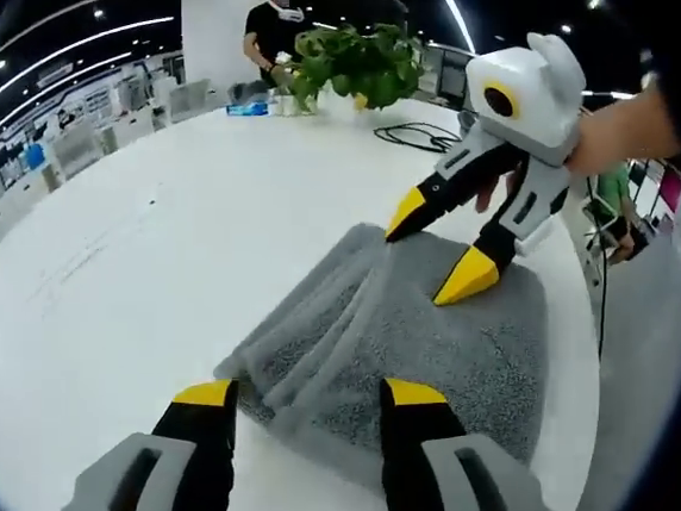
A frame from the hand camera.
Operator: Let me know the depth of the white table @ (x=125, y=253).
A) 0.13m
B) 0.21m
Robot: B
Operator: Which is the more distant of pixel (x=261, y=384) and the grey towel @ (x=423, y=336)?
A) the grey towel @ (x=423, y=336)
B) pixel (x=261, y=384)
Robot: A
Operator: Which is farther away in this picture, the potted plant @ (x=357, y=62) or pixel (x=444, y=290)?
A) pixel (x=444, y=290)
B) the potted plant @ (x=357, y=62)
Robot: B
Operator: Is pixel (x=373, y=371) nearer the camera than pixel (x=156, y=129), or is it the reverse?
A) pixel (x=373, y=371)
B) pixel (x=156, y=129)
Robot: A
